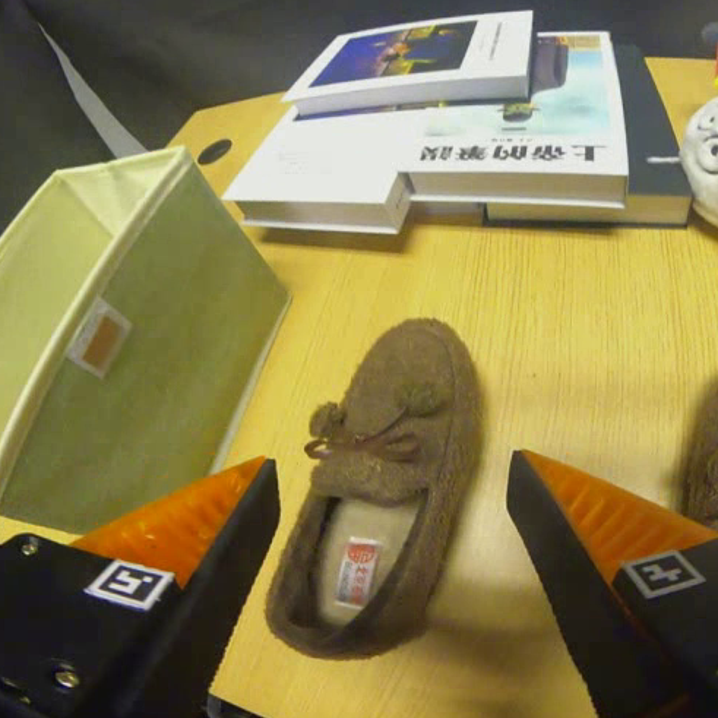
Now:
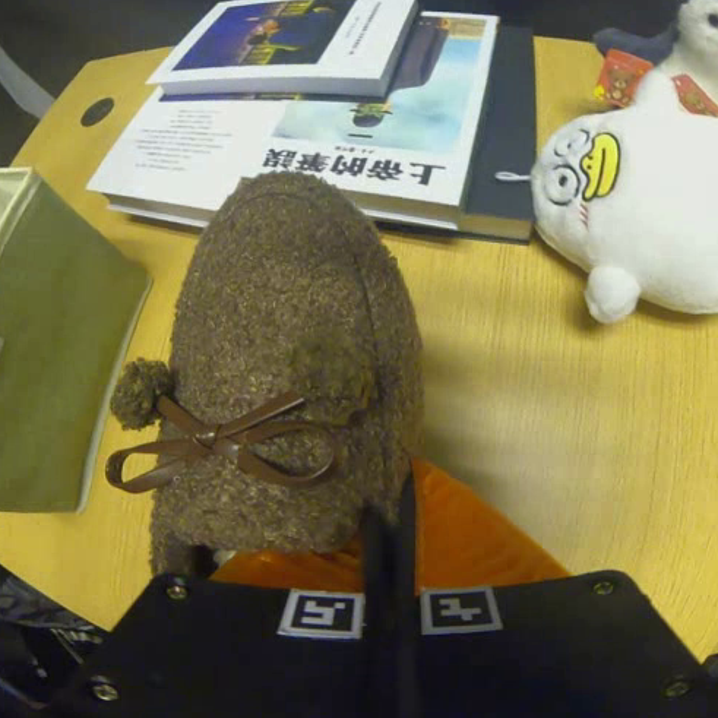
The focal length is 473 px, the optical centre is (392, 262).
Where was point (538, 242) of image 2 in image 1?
[697, 221]
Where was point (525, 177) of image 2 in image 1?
[674, 159]
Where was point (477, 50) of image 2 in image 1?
[600, 57]
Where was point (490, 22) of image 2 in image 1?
[603, 36]
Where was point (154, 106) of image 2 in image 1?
[288, 125]
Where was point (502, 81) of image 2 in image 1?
[630, 80]
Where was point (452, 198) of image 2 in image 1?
[621, 169]
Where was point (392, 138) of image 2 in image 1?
[546, 127]
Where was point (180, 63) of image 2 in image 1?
[315, 81]
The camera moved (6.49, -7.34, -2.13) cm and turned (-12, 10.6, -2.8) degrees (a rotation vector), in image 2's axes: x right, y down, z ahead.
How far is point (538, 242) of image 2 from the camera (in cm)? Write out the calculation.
Same point in image 1: (697, 221)
Lens distortion: too large to triangulate
Depth ≈ 35.9 cm
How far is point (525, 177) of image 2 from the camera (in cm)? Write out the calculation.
Same point in image 1: (674, 159)
Lens distortion: too large to triangulate
Depth ≈ 33.2 cm
